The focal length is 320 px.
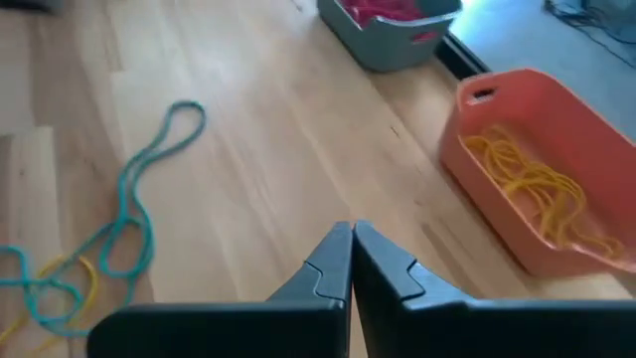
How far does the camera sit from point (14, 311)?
0.172m

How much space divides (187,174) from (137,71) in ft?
0.405

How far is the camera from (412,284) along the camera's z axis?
0.063 m

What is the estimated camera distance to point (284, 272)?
20.4 cm

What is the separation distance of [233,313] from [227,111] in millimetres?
257

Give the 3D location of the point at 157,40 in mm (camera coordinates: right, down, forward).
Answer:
(-161, -134, 308)

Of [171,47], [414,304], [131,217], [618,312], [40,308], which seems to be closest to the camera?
[618,312]

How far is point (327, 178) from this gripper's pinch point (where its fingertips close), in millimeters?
140

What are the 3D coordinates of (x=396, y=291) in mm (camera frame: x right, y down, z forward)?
(14, 21, 61)

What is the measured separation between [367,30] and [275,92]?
0.326 ft

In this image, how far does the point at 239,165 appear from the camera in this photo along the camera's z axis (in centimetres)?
24.3

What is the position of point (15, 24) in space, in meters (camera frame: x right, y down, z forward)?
(-0.283, -0.141, 0.294)

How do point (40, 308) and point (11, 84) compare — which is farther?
point (11, 84)

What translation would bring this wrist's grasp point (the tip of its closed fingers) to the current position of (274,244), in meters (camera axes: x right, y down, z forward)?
(-0.043, 0.024, 0.104)

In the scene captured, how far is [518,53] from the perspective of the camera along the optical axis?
1.981 metres

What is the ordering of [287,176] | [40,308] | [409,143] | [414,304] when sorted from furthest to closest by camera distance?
[409,143] > [287,176] > [40,308] > [414,304]

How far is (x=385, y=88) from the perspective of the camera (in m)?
0.315

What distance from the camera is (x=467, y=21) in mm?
2119

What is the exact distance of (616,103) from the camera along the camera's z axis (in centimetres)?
182.6

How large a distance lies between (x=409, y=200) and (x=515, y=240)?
7.5cm

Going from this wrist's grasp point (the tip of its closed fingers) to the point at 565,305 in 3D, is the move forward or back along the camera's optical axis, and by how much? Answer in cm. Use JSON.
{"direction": "back", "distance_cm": 7.4}

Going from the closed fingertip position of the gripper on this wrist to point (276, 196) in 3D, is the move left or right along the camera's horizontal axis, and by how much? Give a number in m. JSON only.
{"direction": "left", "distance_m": 0.045}

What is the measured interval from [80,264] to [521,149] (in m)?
0.340

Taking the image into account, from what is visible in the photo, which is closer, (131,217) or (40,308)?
(40,308)

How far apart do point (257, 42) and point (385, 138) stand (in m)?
0.167

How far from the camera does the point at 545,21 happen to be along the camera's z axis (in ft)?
7.380

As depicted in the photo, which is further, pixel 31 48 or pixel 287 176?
pixel 31 48
